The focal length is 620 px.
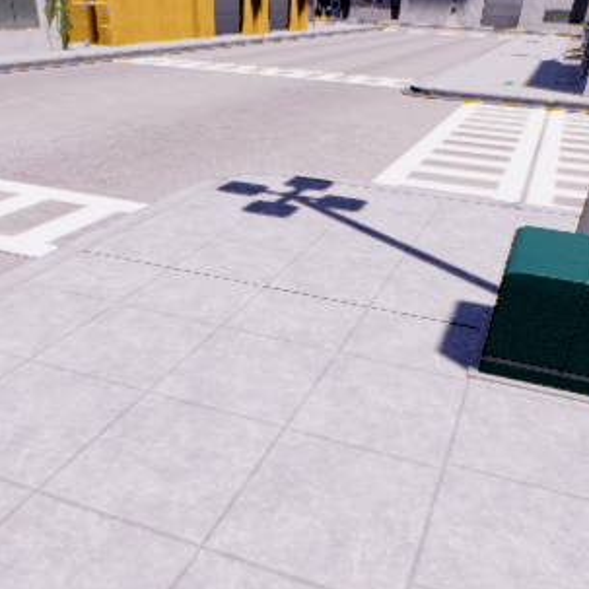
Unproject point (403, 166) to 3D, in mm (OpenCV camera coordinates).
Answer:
(2411, -2689, 14871)

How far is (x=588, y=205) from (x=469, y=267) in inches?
80.3

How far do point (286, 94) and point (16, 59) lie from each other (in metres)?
12.6

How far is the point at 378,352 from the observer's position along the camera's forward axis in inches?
239

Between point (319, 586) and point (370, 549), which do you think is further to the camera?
point (370, 549)

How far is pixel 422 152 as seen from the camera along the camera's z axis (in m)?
16.4

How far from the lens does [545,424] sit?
503cm

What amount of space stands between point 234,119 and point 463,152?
266 inches

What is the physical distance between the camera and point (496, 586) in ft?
11.2

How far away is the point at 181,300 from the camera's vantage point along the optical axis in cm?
695

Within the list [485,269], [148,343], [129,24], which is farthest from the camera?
[129,24]

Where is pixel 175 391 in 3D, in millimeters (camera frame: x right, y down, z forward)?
(-1015, 852, 5215)

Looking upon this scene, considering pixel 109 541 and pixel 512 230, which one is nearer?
pixel 109 541

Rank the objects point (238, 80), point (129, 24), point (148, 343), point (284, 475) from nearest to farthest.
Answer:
point (284, 475)
point (148, 343)
point (238, 80)
point (129, 24)

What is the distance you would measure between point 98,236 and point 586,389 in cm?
629

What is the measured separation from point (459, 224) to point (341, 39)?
2051 inches

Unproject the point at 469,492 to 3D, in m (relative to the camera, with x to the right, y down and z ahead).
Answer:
(1.22, 1.39, 4.18)

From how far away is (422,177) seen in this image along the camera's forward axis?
13939mm

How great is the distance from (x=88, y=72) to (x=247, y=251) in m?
22.9

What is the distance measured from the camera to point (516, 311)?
17.8 ft

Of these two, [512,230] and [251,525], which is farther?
[512,230]

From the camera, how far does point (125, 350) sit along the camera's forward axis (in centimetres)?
583

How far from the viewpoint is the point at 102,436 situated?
4.57m
